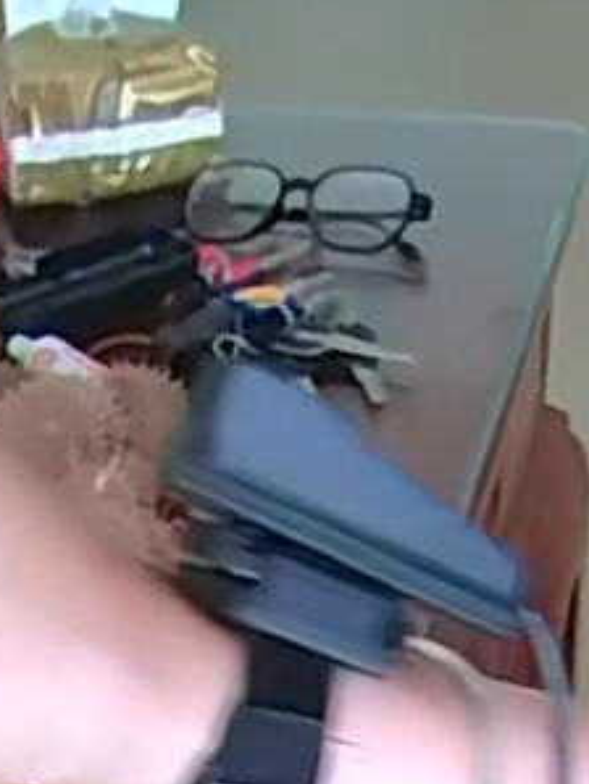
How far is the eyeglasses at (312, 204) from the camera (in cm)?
79.2
